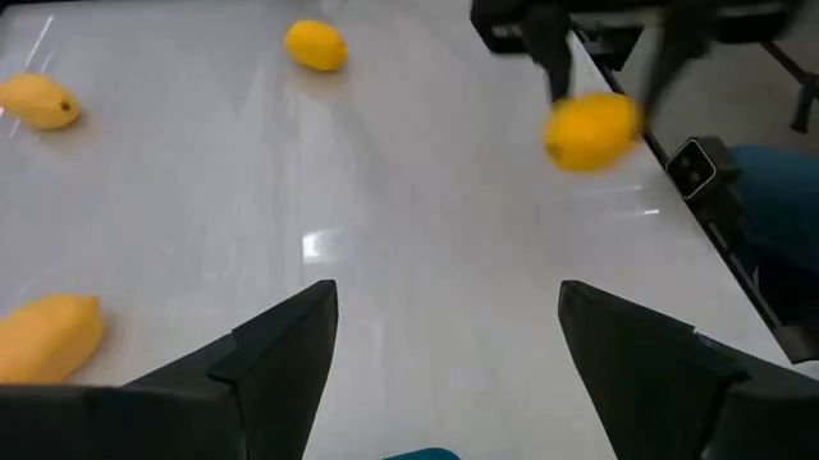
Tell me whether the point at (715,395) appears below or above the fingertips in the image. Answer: Below.
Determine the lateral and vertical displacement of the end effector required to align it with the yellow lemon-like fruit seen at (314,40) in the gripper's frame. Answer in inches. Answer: 4.7 inches to the left / 4.0 inches up.
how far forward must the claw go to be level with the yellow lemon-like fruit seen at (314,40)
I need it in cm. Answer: 39.5 centimeters.
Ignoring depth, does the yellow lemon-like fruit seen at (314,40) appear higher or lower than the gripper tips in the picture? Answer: Higher.
